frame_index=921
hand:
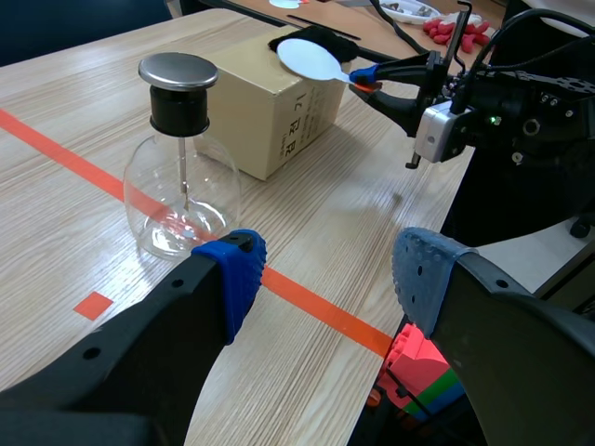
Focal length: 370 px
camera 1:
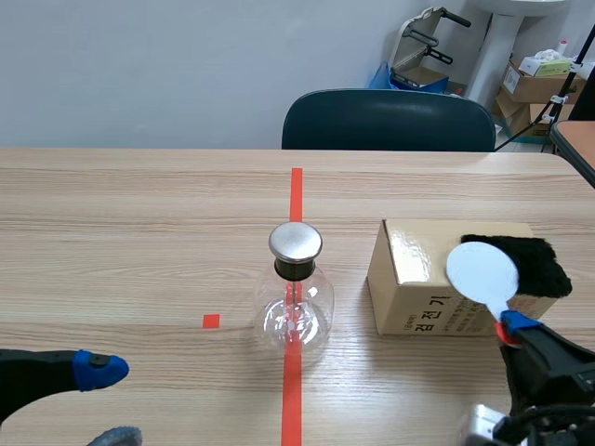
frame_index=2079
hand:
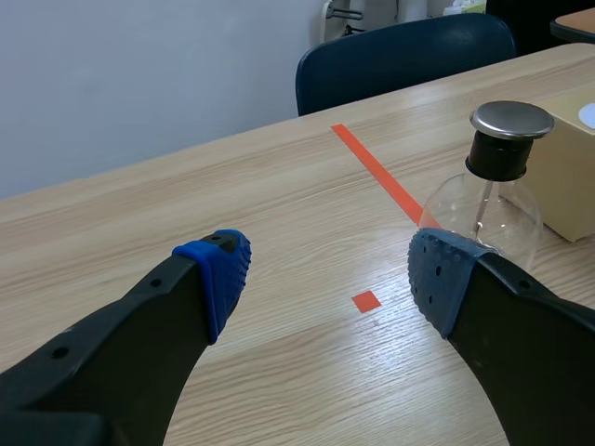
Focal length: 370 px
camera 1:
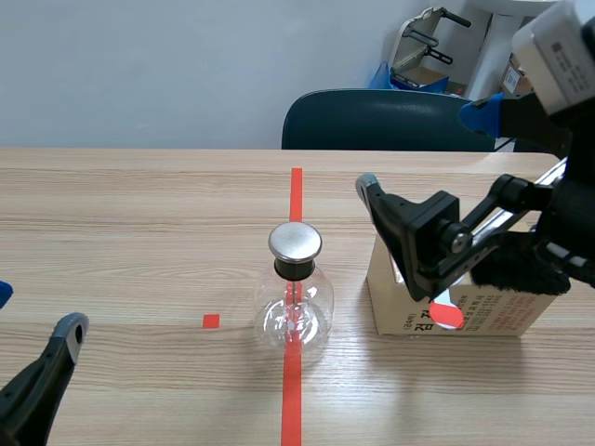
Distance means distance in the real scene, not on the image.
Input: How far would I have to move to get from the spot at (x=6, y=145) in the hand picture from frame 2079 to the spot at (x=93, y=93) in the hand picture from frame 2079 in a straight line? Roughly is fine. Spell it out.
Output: two hundred thirty-two millimetres
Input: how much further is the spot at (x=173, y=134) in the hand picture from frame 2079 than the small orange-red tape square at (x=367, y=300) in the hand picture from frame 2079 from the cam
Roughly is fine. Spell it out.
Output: eight hundred twenty-six millimetres
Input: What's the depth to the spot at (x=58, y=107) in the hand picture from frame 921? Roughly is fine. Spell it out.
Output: four hundred thirty-nine millimetres
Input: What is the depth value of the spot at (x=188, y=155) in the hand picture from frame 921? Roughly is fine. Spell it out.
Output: two hundred sixty-one millimetres
